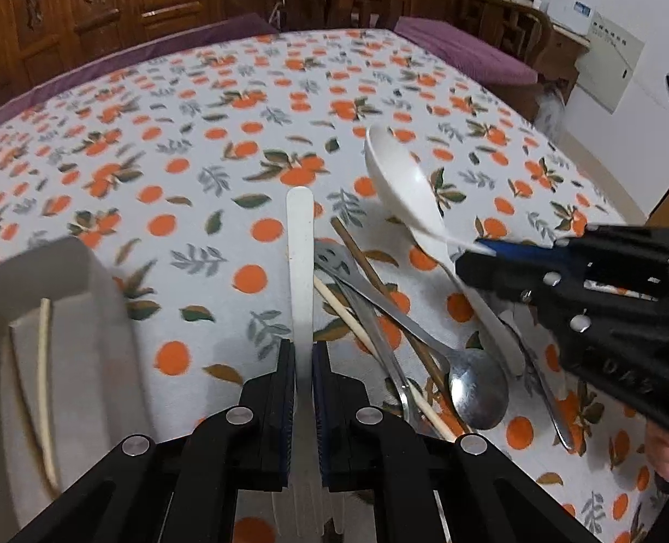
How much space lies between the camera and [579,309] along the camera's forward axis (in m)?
0.096

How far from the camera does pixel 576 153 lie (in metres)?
1.305

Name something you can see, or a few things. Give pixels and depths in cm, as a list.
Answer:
- white fork (302, 273): 13.9 cm
- metal spoon (477, 390): 17.4 cm
- chopsticks (365, 266): 21.3 cm

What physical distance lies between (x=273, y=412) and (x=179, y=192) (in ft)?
0.699

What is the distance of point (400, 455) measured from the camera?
0.207ft

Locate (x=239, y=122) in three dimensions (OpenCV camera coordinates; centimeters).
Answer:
(-9.1, -14.7, 29.8)

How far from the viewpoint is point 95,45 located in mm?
685

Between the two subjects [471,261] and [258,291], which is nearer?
[471,261]

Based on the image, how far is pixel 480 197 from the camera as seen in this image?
0.883 ft

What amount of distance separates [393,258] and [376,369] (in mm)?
78

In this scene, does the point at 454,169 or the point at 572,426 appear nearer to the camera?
the point at 572,426

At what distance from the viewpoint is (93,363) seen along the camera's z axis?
15.6 centimetres

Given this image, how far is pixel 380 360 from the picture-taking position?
0.181 meters

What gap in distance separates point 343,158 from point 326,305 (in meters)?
0.142

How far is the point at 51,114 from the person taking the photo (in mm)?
316

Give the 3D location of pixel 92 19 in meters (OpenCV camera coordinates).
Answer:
(-0.744, -0.810, 0.620)

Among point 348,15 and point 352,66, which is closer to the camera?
point 352,66

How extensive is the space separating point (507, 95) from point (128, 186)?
1075 mm
